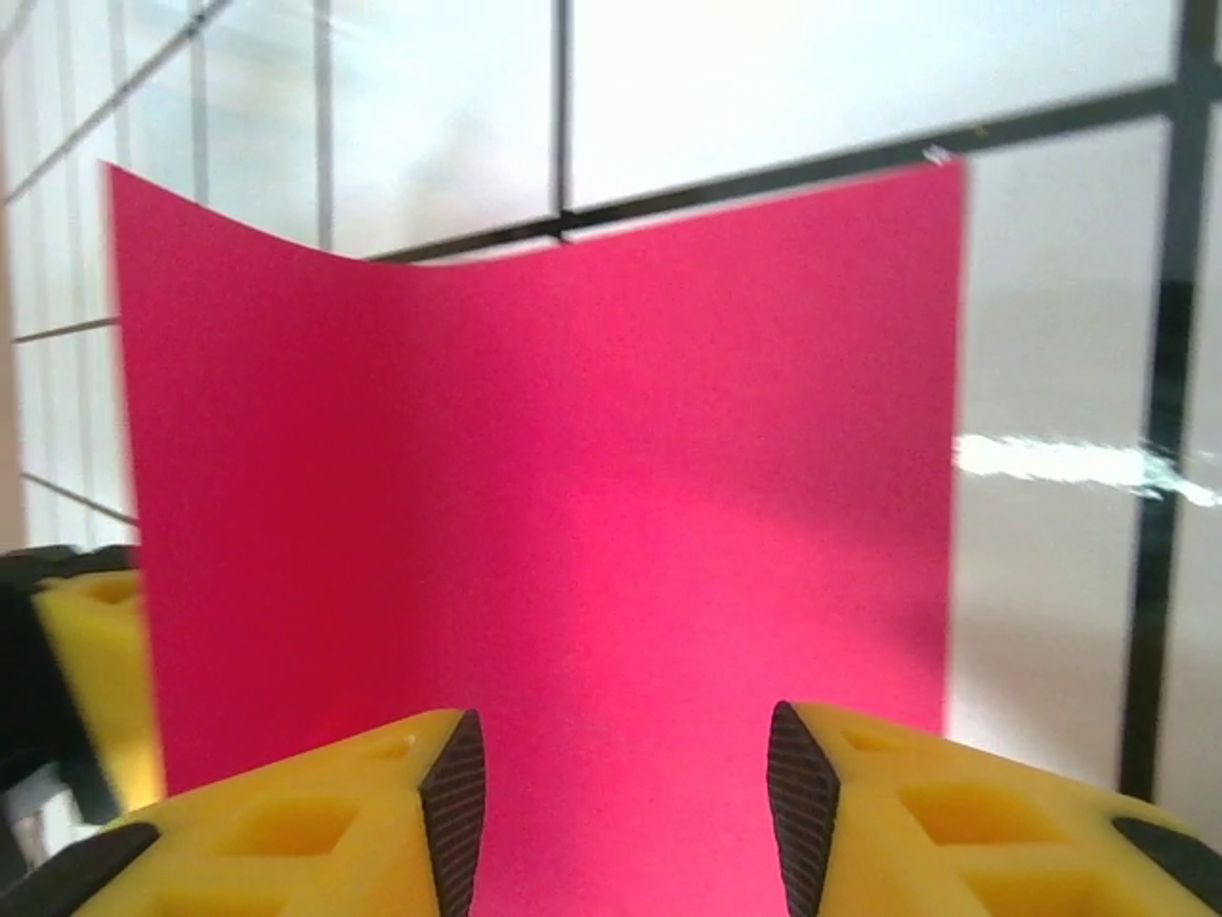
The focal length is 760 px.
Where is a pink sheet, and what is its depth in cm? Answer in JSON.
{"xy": [608, 495], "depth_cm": 14.4}
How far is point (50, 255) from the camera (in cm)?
46.3
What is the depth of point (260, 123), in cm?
24.1
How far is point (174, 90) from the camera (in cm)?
29.4
